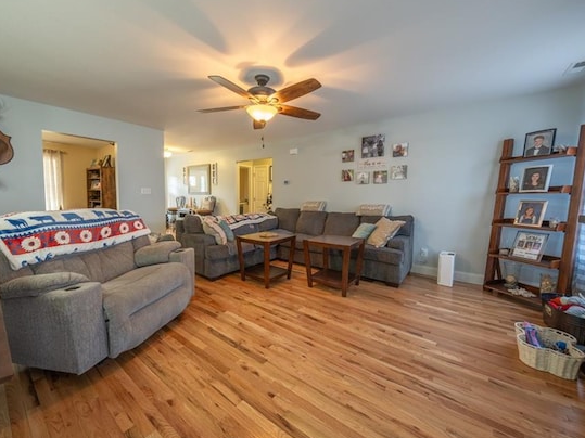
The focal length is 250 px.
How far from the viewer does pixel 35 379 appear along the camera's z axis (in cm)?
152

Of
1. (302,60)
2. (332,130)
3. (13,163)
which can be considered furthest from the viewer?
(332,130)

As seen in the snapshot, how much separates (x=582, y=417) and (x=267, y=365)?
5.78ft

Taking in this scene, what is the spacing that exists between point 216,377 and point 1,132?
12.2 ft

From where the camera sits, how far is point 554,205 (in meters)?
3.11

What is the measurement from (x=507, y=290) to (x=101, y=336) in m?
3.98

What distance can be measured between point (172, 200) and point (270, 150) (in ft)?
14.0

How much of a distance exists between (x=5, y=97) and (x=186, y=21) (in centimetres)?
295

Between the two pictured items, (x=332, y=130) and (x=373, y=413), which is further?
(x=332, y=130)

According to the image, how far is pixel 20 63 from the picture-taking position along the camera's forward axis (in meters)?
2.02

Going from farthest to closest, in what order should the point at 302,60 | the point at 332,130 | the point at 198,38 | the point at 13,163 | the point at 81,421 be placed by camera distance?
1. the point at 332,130
2. the point at 13,163
3. the point at 302,60
4. the point at 198,38
5. the point at 81,421

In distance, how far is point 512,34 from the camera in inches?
75.8

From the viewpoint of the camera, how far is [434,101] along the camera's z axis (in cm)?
330

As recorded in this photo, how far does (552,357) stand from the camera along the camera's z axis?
1.86 m

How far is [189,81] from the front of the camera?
8.08 ft

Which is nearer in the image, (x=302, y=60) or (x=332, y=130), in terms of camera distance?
(x=302, y=60)

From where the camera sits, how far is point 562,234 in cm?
309

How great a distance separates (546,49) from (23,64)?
14.3 feet

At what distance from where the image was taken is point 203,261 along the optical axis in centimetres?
344

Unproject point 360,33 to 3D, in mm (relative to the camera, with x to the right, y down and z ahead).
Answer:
(465, -1307, 1816)

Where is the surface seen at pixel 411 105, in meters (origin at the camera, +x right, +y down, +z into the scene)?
(1.52, -1.48, 3.44)

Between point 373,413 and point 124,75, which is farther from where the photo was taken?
point 124,75

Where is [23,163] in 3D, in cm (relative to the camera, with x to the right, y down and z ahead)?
(-338, -70, 290)
